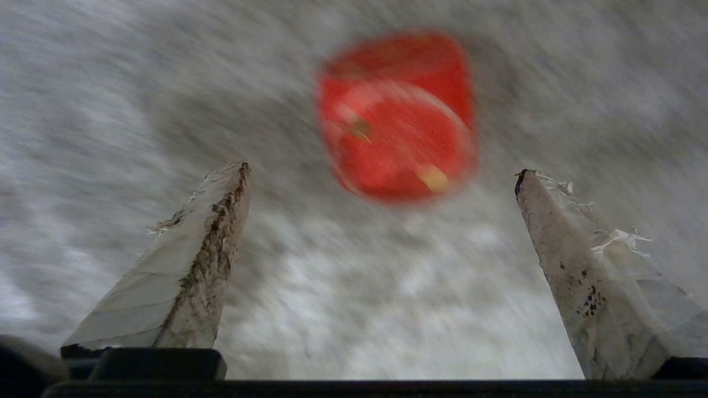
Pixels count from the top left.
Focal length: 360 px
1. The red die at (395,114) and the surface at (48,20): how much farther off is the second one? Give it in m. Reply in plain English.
Around 0.05m, I think.
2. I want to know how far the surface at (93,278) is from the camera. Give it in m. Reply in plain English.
Looks like 0.26m.
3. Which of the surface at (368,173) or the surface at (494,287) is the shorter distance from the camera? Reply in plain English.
The surface at (368,173) is closer to the camera.
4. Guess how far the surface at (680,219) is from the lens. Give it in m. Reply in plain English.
It's 0.17m away.
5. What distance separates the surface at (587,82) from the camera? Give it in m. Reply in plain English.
It's 0.14m away.
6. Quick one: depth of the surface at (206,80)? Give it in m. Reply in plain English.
The surface at (206,80) sits about 0.16m away.
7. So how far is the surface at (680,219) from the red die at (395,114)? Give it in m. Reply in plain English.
It's about 0.17m.
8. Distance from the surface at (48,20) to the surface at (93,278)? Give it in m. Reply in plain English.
About 0.18m.
